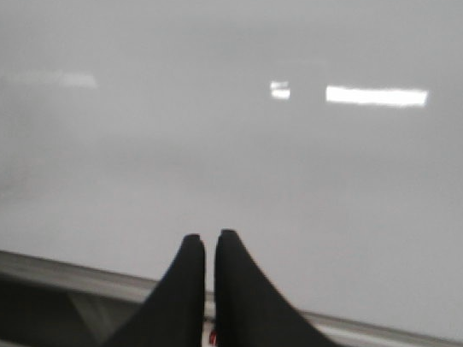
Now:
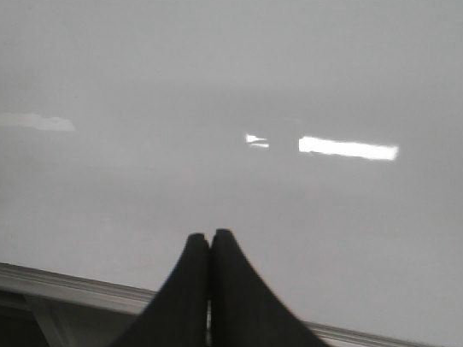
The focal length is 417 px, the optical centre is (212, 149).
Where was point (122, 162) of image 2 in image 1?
[149, 160]
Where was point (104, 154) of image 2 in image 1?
[130, 151]
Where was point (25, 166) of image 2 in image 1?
[51, 163]
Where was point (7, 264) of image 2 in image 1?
[41, 258]
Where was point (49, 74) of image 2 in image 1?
[69, 70]
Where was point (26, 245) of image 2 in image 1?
[58, 240]
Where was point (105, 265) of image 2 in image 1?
[136, 260]
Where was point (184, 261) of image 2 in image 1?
on the gripper
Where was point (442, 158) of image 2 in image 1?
out of view
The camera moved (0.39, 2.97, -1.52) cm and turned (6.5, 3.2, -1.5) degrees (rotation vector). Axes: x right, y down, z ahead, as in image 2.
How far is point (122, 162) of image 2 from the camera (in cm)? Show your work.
Same point in image 1: (149, 160)
Lens distortion: small
With the camera's turn undone = (149, 160) rotated by (-6.5, -3.2, 1.5) degrees = (123, 206)
Shift in y = 206 − 162 = 44 px
Pixels from centre = 206 − 149 = 57 px
Depth = (focal length × move down − pixels from centre × move ahead) ÷ shift = (417 × 2.97 − 57 × (-1.52)) ÷ 44 = (1238.49 − (-86.64)) ÷ 44 = 1325.13 ÷ 44 = 30.1 cm
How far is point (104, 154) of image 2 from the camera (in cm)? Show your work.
Same point in image 1: (130, 151)
Lens distortion: small
With the camera's turn undone = (130, 151) rotated by (-6.5, -3.2, 1.5) degrees = (104, 196)
Shift in y = 196 − 154 = 42 px
Pixels from centre = 196 − 149 = 47 px
Depth = (focal length × move down − pixels from centre × move ahead) ÷ shift = (417 × 2.97 − 47 × (-1.52)) ÷ 42 = (1238.49 − (-71.44)) ÷ 42 = 1309.93 ÷ 42 = 31.2 cm
